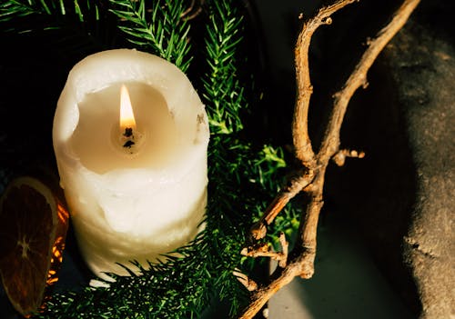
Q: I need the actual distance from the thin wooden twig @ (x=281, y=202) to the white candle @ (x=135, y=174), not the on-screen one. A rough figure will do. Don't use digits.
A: Three inches.
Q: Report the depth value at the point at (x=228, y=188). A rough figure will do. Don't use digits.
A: Fifteen inches.
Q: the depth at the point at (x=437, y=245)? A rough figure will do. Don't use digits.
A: Fifteen inches.
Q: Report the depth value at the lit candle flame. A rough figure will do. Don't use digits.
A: Fourteen inches.
